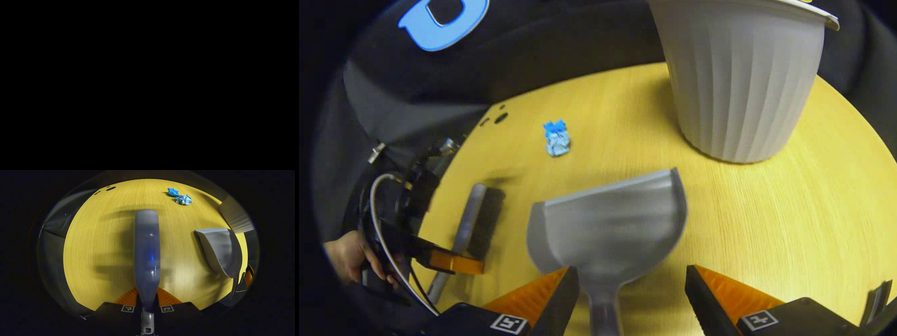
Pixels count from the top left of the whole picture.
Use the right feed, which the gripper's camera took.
Compare the depth of the garbage bin near 735,72 and the spot at pixel 624,121; which is closer to the camera?
In the depth comparison of the garbage bin near 735,72 and the spot at pixel 624,121, the closer one is the garbage bin near 735,72.
Compare the depth of the dustpan near 608,226 and the spot at pixel 499,54; which is closer to the camera?
In the depth comparison of the dustpan near 608,226 and the spot at pixel 499,54, the closer one is the dustpan near 608,226.
Compare the depth of the spot at pixel 739,202 and the spot at pixel 500,114; which is closer to the camera?
In the depth comparison of the spot at pixel 739,202 and the spot at pixel 500,114, the closer one is the spot at pixel 739,202.
Compare the depth of the spot at pixel 769,179 and the spot at pixel 634,23; which is closer to the camera?
In the depth comparison of the spot at pixel 769,179 and the spot at pixel 634,23, the closer one is the spot at pixel 769,179.
